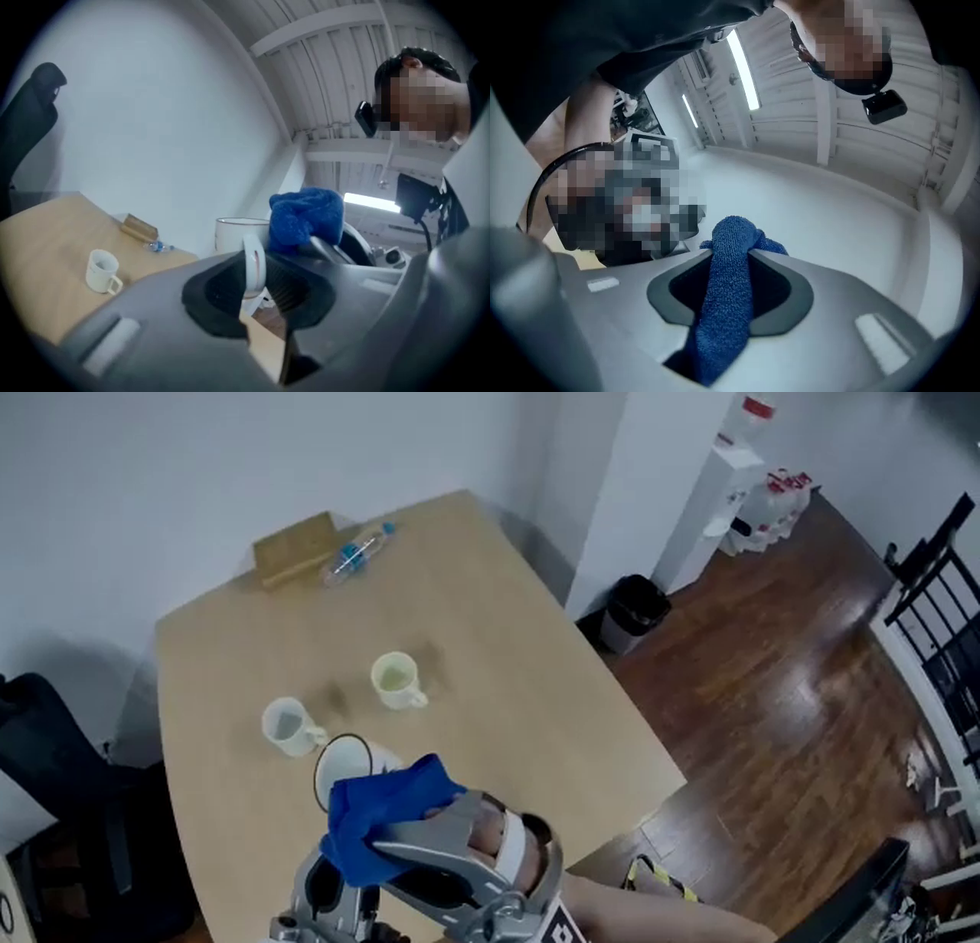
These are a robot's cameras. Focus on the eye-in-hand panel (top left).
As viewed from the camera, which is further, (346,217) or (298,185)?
(346,217)

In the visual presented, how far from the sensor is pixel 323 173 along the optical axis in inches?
84.32

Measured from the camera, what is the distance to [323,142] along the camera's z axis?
1.539 meters

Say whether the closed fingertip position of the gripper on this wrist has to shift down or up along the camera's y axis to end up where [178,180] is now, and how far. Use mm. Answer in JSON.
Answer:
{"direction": "up", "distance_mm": 155}

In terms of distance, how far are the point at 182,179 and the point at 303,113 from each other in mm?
1811

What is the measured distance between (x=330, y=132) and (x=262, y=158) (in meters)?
1.213

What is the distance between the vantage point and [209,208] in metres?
0.954

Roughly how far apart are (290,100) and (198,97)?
4.323 ft

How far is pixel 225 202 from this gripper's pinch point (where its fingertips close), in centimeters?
98.0

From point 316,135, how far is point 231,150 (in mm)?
1481

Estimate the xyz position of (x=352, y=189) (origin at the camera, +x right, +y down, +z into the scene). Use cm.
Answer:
(224.5, -13.9, 198.4)

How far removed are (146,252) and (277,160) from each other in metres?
1.646

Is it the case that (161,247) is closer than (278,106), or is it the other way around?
(161,247)

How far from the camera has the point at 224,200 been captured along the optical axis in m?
1.047

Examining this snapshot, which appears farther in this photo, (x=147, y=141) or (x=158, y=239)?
(x=158, y=239)

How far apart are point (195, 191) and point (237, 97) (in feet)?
3.249

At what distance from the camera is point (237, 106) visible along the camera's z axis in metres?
0.955

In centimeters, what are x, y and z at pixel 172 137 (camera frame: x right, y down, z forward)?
(-51.5, -40.4, 66.3)

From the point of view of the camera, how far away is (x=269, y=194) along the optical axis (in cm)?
127.3

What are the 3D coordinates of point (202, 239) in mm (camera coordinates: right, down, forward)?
(-395, 388, 939)

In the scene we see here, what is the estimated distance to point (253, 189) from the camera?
129.9 cm

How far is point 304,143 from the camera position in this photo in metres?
1.623

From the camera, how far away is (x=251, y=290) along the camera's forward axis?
89mm

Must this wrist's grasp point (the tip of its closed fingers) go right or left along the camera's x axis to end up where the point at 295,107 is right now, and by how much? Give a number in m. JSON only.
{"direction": "right", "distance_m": 0.689}

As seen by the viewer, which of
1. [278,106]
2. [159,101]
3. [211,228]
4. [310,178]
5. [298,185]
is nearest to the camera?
[159,101]

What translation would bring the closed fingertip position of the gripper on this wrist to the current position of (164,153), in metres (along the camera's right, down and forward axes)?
(-0.565, -0.333, 0.540)

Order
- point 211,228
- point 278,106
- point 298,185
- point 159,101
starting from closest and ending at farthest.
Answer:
point 159,101
point 211,228
point 278,106
point 298,185
